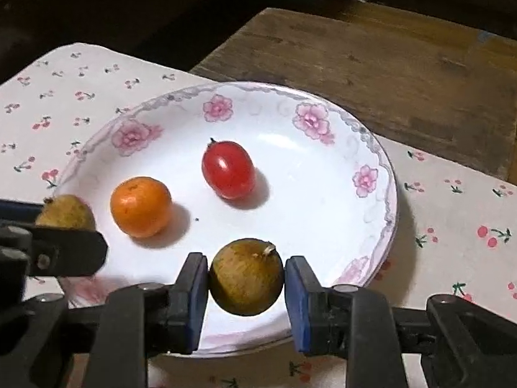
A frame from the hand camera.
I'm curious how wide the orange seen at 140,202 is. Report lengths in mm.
Around 34 mm, I'd say.

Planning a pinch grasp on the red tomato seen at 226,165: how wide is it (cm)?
Roughly 3.0 cm.

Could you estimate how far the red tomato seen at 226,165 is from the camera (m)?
0.259 m from the camera.

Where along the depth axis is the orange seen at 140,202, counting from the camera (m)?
0.241 m from the camera.

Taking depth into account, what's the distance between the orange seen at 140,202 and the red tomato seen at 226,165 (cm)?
They're about 5.2 cm apart.

